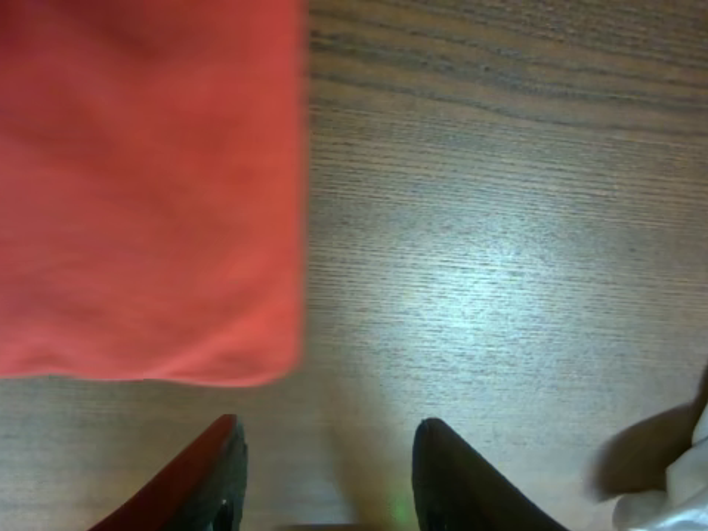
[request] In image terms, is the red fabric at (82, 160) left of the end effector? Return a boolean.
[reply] true
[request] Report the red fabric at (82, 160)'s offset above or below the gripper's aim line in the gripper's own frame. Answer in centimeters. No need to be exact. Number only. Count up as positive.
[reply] 3
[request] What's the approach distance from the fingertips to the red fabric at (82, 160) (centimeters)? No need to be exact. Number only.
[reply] 11
